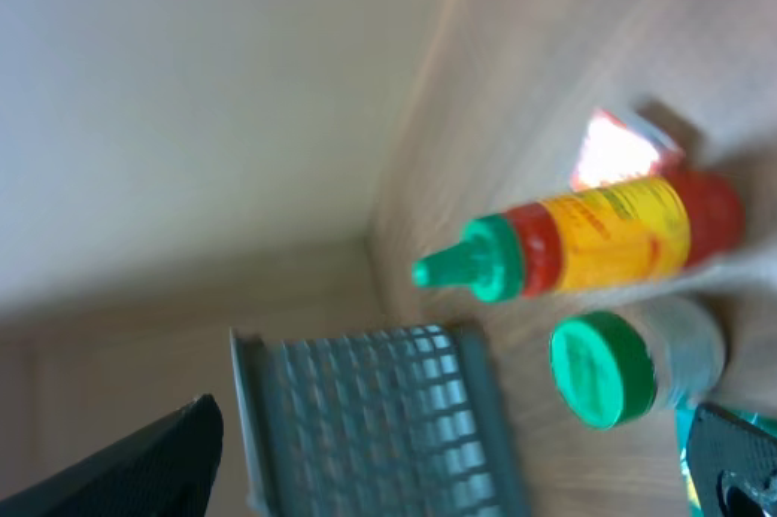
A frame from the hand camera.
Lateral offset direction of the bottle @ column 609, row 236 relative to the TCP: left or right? I'd say right.
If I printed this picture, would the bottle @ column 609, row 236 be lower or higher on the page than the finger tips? The bottle @ column 609, row 236 is higher in the picture.
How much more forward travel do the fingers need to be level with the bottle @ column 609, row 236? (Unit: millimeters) Roughly 136 mm ahead of the tips.
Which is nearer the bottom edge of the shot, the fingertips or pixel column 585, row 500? Pixel column 585, row 500 is nearer the bottom of the shot than the fingertips.
